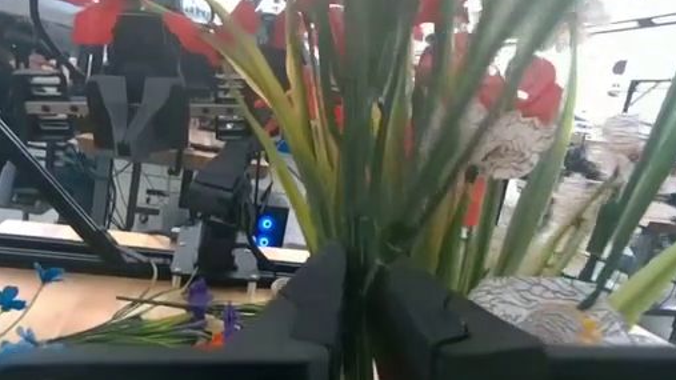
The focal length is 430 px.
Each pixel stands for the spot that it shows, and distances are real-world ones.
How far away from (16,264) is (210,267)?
0.799ft

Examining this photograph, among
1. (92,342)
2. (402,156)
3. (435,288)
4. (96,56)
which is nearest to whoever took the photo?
(435,288)

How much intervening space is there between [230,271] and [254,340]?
0.585 m

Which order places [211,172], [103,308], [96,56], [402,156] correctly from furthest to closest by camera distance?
[211,172]
[103,308]
[96,56]
[402,156]

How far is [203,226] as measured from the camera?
60.2 cm

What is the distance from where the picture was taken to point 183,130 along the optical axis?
0.338 meters

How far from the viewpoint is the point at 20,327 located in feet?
1.393

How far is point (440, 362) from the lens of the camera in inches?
2.45

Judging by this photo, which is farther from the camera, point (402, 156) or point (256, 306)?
point (256, 306)

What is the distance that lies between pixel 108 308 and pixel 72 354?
54.0 centimetres

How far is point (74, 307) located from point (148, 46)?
1.084 feet

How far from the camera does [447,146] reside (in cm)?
9.9

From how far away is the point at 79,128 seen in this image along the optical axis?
33.1 cm

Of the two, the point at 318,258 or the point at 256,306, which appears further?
the point at 256,306

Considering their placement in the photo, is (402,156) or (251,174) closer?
(402,156)

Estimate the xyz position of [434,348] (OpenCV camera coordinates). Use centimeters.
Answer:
(1.4, 2.3, 6.4)

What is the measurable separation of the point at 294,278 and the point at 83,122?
1.050 ft

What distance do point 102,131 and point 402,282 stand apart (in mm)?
305

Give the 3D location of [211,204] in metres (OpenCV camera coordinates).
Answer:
(-0.174, 0.020, 0.590)

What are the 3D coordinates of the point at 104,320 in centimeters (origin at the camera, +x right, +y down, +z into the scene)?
(-26.0, 14.6, 47.1)

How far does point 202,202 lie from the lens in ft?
1.939

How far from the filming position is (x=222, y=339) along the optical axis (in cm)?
44.2

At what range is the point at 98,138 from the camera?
12.57 inches
